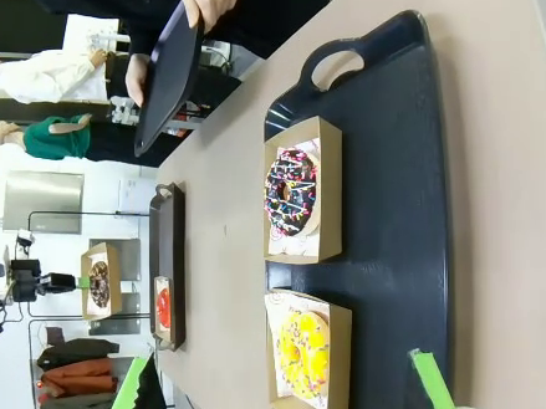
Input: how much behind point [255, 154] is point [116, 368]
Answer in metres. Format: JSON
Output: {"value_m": 3.21}
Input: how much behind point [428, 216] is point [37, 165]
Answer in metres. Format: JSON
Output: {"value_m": 3.70}
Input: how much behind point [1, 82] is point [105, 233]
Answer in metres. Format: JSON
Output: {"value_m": 2.06}
